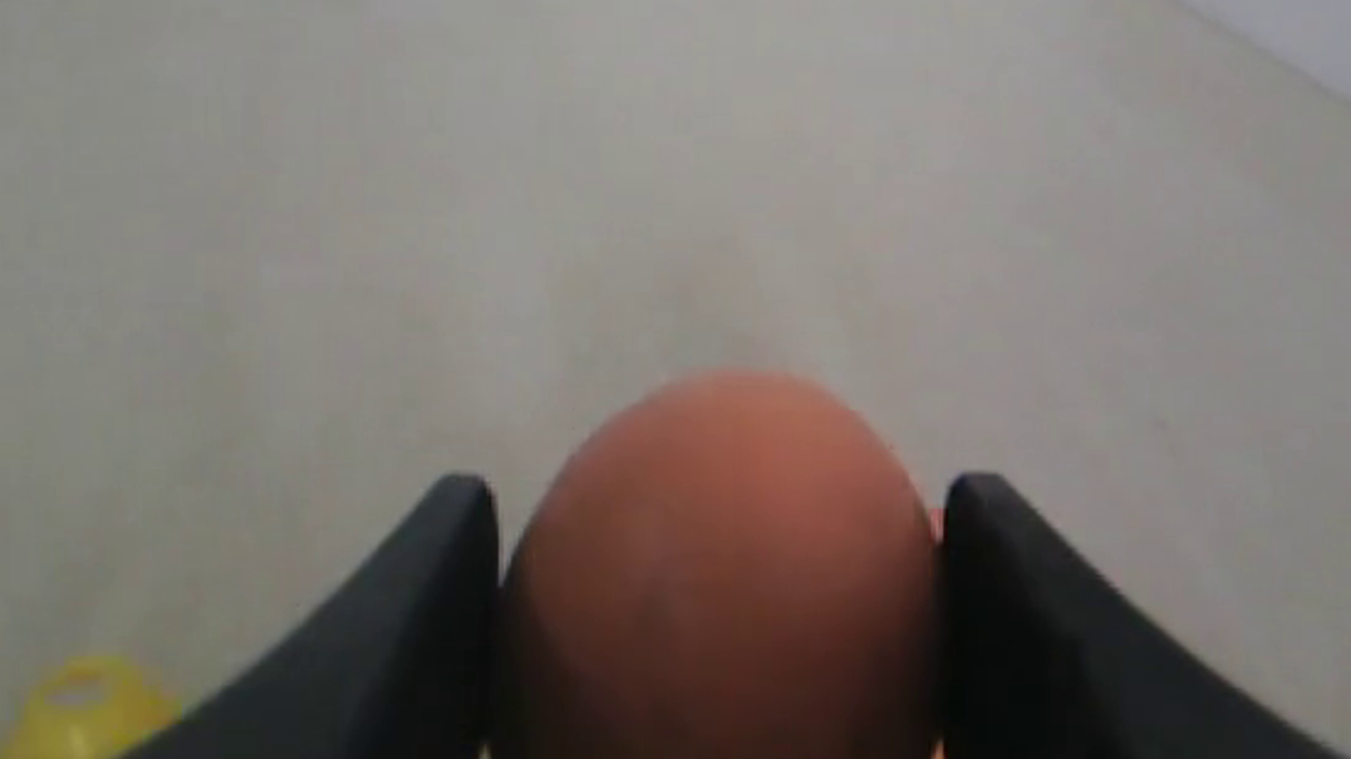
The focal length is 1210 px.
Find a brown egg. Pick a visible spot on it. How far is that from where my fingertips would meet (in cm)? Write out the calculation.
Where the fingertips would meet: pixel (723, 562), depth ≈ 12.0 cm
Brown egg: pixel (718, 649), depth ≈ 9.6 cm
Forward = object depth − fingertip depth = 9.6 − 12.0 = -2.4 cm
Right of the fingertips ≈ 0.0 cm
Down from the fingertips ≈ 0.1 cm
Straight-line distance = √(forward² + right² + down²) = √((-2.4)² + 0.0² + 0.1²) = 2.4 cm
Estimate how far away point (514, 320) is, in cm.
36.0
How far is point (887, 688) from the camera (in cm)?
10.0
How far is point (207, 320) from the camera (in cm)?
34.5
